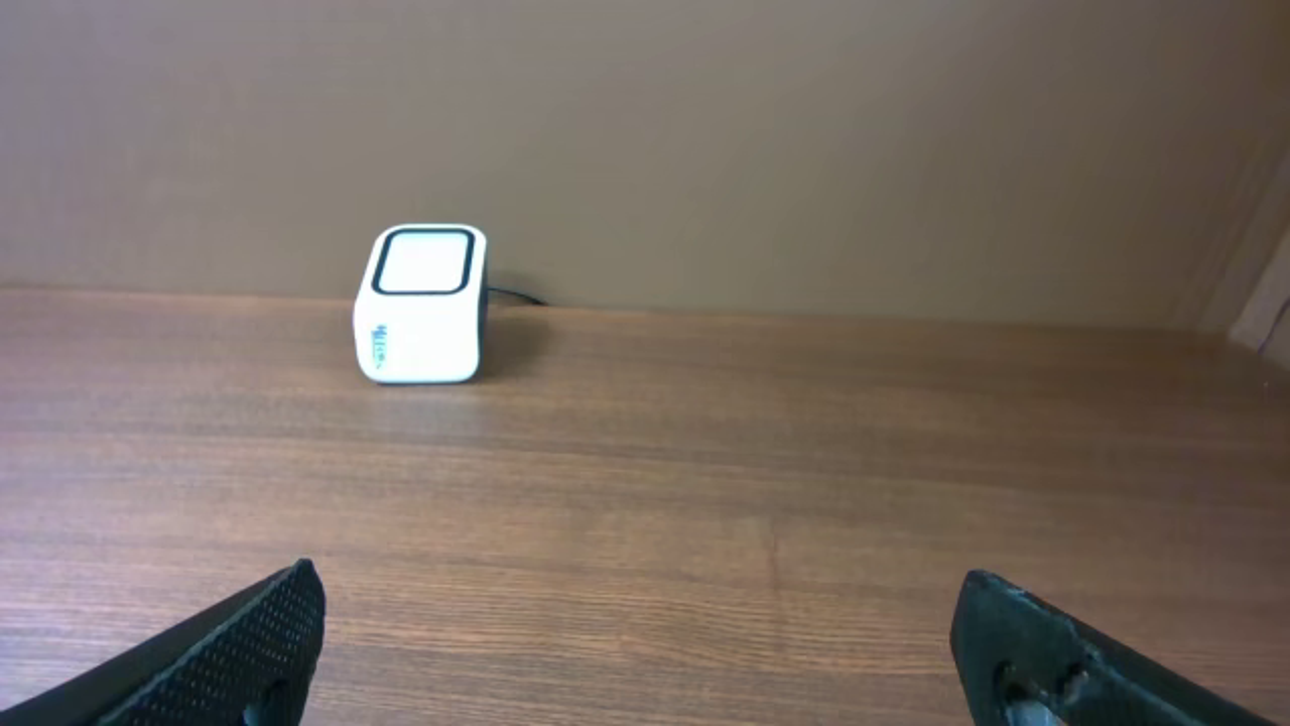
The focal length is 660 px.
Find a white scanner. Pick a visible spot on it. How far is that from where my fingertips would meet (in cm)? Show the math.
Where the fingertips would meet: at (637, 601), depth ≈ 9.5 cm
White scanner: at (424, 293), depth ≈ 48.5 cm
Ahead = object depth - fingertip depth = 48.5 - 9.5 = 39.0 cm
Right of the fingertips ≈ -15.9 cm
Down from the fingertips ≈ -8.5 cm
Total distance = √(ahead² + right² + down²) = √(39.0² + (-15.9)² + (-8.5)²) = 43.0 cm
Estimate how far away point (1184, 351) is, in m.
0.588
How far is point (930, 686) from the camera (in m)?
0.280
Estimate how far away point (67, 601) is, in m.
0.305
